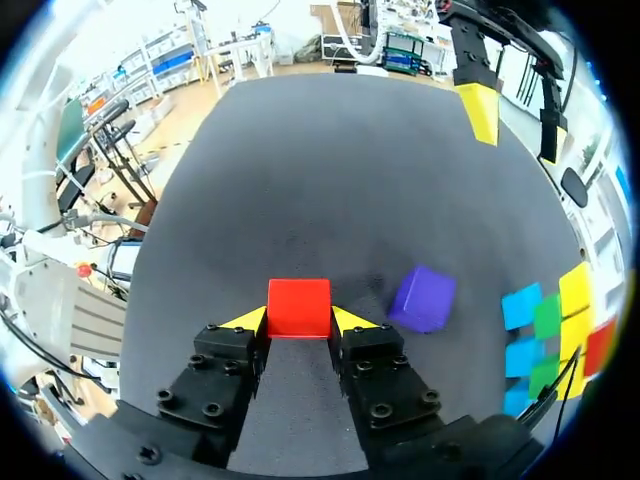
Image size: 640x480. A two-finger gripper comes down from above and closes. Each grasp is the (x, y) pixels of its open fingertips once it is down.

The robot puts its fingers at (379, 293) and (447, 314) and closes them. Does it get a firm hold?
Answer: Yes

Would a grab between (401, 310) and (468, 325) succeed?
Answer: No

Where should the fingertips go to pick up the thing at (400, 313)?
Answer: [[376, 294], [448, 317]]

